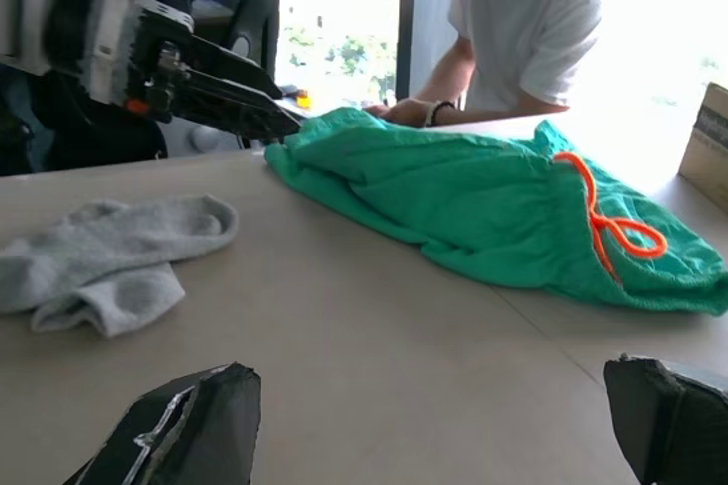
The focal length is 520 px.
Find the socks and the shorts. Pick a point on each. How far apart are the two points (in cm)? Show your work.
Socks: pixel (101, 260), depth ≈ 34.5 cm
Shorts: pixel (495, 213), depth ≈ 37.3 cm
Difference across the image ≈ 27.2 cm
Depth difference = 37.3 - 34.5 = 2.8 cm
Straight-line distance = sqrt(difference across the image^2 + depth difference^2) = sqrt(27.2^2 + 2.8^2) = 27.3 cm
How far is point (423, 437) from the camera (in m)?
0.236
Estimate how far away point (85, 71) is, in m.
0.285
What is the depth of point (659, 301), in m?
0.319
